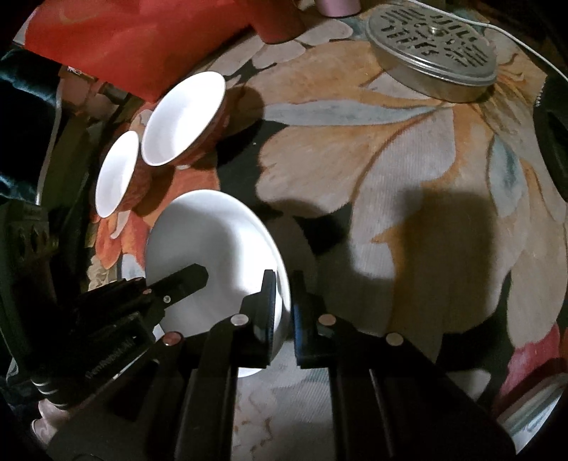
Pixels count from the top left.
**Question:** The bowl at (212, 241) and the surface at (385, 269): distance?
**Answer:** approximately 4.8 in

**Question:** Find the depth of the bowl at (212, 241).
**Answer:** approximately 5.9 in

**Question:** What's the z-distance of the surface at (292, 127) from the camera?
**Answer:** approximately 7.0 in

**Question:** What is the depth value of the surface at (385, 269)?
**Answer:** approximately 5.3 in

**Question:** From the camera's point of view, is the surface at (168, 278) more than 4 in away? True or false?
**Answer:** true

